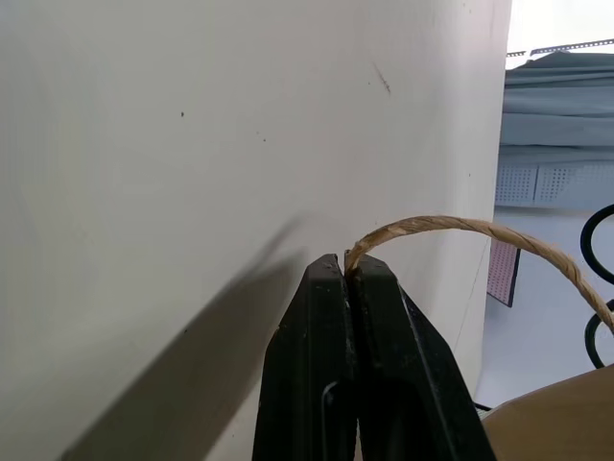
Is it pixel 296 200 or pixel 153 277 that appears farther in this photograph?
pixel 296 200

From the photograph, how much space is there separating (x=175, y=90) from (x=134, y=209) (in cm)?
2.4

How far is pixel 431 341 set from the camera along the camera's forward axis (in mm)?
67

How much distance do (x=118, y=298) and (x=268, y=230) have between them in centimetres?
4.2

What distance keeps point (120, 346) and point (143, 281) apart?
1.2 cm

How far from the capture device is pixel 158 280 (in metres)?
0.07

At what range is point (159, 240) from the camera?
2.84 inches

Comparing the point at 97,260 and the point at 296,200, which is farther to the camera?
the point at 296,200

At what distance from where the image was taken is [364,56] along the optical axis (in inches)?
5.41

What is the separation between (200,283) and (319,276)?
26 millimetres

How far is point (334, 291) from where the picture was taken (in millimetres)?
75

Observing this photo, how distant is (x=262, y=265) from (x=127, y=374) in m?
0.04

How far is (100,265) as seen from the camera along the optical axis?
0.211 ft

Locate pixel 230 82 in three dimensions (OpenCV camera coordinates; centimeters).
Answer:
(-1.6, -3.2, 8.2)

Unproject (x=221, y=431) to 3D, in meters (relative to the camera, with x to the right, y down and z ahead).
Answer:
(-0.019, 0.047, 0.089)

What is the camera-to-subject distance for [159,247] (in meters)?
0.07

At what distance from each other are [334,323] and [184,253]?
33 millimetres

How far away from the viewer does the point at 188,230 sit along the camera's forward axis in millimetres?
77

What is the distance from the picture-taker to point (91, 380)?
0.07 m

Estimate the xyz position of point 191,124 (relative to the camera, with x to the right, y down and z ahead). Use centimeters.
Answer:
(-2.2, -2.1, 7.5)
